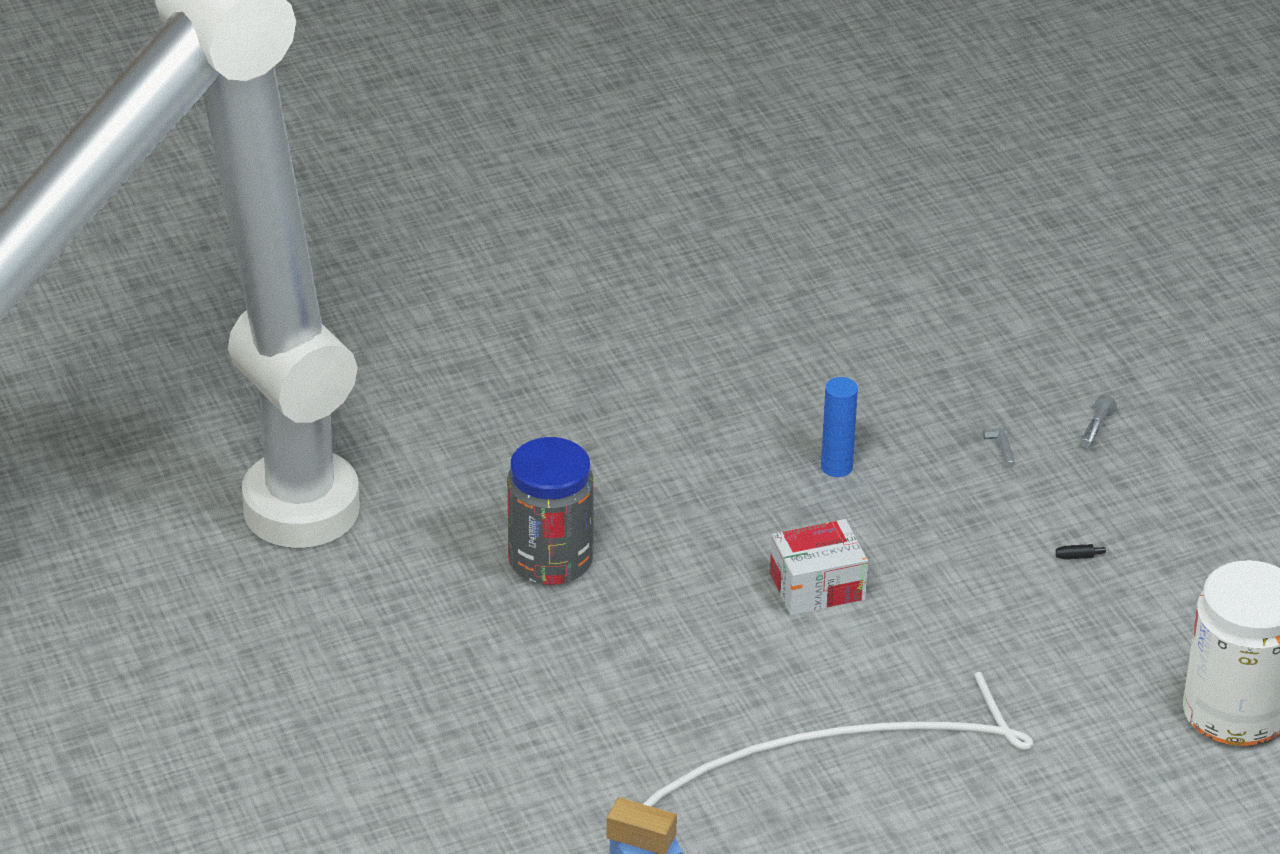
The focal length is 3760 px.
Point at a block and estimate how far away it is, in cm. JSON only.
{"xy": [641, 826], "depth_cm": 284.4}
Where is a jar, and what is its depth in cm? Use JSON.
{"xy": [1236, 656], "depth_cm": 294.7}
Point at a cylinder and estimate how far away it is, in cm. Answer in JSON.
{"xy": [839, 426], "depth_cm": 322.2}
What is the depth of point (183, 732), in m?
3.011
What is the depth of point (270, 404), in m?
3.110
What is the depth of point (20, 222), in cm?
280.8
